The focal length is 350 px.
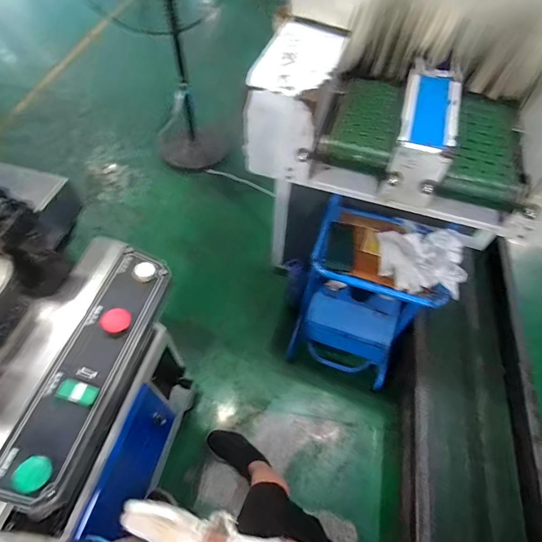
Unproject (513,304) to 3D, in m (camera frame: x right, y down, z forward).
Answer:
(0.899, 0.125, 1.312)

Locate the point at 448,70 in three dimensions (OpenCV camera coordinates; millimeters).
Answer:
(397, -448, 791)

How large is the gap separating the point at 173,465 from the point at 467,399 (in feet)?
3.482

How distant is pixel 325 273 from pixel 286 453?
71.7cm

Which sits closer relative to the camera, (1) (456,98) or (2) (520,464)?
(1) (456,98)

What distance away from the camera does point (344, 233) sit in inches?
41.74

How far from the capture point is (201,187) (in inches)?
75.87

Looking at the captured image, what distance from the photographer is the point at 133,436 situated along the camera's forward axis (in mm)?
789

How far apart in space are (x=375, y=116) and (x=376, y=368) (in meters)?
0.929

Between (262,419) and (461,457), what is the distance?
26.40 inches

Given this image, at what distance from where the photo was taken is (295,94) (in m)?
0.654

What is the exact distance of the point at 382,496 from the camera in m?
1.232

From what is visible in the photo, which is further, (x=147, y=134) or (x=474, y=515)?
(x=147, y=134)

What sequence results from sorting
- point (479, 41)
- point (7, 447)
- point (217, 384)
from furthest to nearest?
point (217, 384) → point (479, 41) → point (7, 447)

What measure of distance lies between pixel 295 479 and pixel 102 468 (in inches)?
29.22

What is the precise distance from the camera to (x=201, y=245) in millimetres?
1729

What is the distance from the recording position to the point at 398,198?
0.758 m

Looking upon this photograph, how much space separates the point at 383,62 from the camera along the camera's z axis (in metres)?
0.828

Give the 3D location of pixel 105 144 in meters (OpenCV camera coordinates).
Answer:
(-0.925, -0.708, 1.981)

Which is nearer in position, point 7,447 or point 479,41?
point 7,447

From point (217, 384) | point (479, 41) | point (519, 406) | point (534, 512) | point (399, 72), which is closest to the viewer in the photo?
point (479, 41)

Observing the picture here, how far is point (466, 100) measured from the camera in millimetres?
858

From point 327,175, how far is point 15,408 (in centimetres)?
70.8
